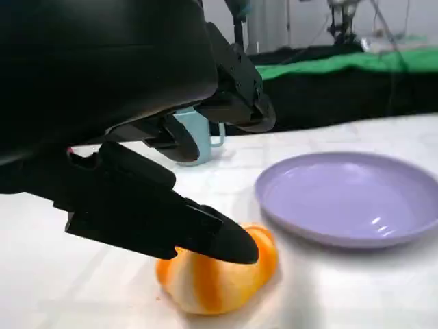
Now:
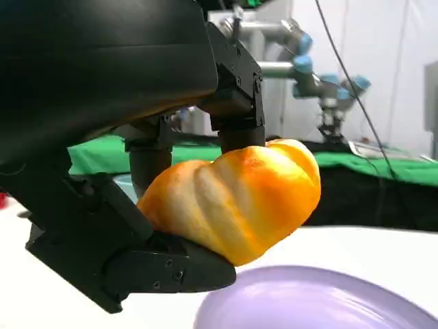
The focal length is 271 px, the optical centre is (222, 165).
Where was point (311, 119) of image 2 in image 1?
[320, 21]
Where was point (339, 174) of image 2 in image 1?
[349, 75]
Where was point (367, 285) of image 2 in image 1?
[375, 157]
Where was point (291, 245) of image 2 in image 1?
[313, 142]
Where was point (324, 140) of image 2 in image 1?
[334, 41]
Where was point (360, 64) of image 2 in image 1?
out of view
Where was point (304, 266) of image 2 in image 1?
[325, 153]
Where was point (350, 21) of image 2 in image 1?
out of view
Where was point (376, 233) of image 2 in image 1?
[385, 122]
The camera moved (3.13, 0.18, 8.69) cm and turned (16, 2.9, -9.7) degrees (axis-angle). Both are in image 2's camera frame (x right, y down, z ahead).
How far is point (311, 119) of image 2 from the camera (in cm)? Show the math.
In image 1: (320, 21)
Lens distortion: small
With the camera's turn undone = (320, 21) rotated by (-16, -2.9, 9.7) degrees = (311, 124)
Shift in y = 124 - 119 = 5 px, too small to triangulate
Depth: about 192.8 cm
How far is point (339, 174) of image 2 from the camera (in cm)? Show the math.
In image 1: (349, 75)
Lens distortion: small
With the camera's turn undone = (349, 75) rotated by (-16, -2.9, 9.7) degrees = (334, 174)
Shift in x = 334 - 339 = -5 px, too small to triangulate
Depth: about 78.0 cm
